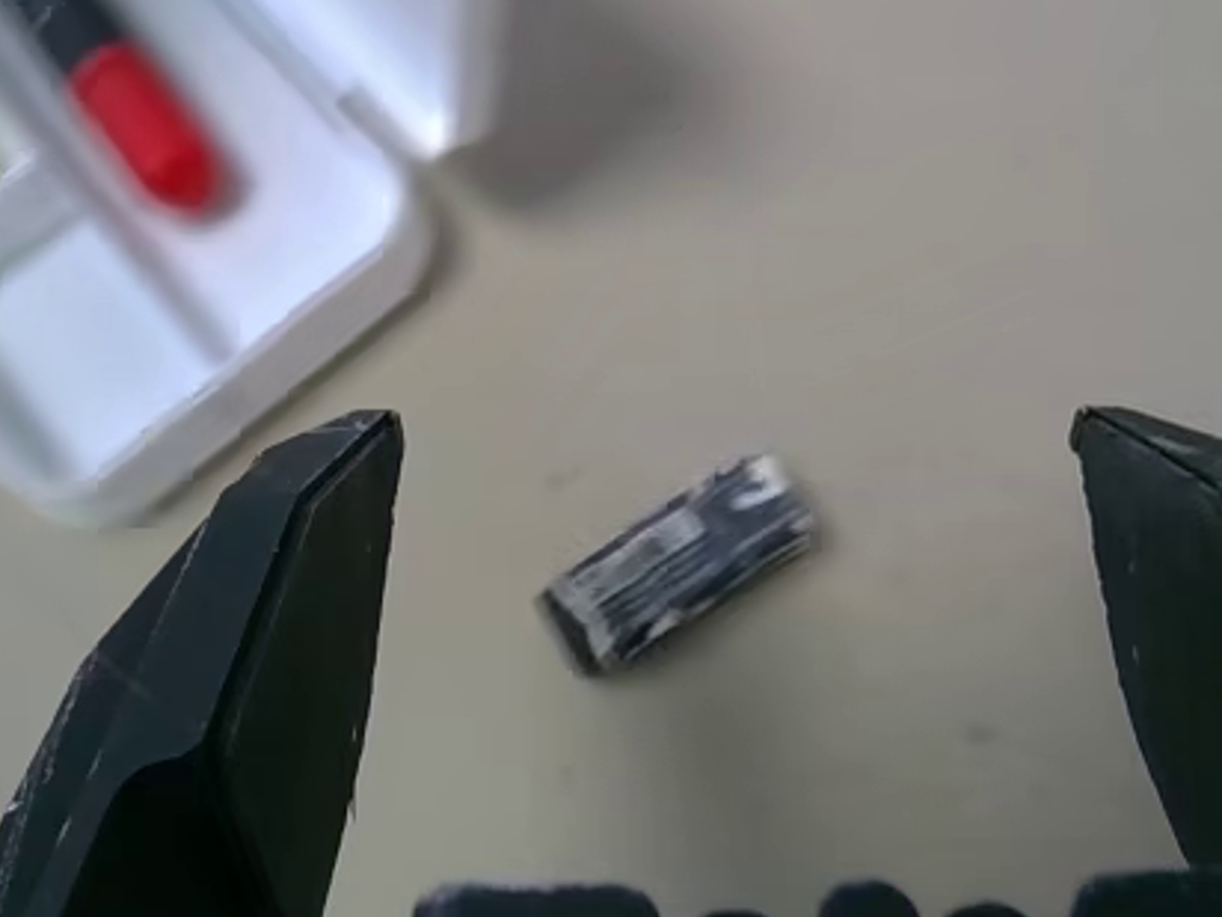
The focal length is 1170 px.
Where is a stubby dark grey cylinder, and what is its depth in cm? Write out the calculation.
Position in the image: (680, 562)
Edge pixels: (562, 639), (798, 486)
Size in the image = √((798 − 562)² + (639 − 486)²) = 281 px
True size ≈ 4.3 cm
Distance = focal length × true size ÷ size in the image = 1170 × 4.3 ÷ 281 = 17.9 cm
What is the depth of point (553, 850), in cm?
17.4
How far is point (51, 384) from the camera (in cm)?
20.7
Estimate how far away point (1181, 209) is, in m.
0.203
